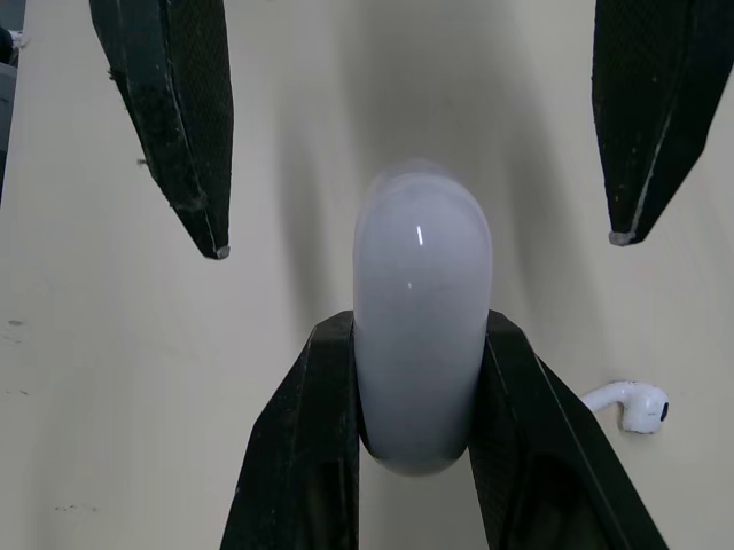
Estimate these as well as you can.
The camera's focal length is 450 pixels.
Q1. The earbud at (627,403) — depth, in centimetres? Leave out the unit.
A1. 15.4

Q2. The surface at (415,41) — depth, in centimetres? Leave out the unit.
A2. 18.5

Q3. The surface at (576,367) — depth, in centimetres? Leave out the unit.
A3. 15.9

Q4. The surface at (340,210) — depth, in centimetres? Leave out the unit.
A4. 16.7

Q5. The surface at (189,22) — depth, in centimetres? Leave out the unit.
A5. 7.0

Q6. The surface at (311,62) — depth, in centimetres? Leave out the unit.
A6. 17.8

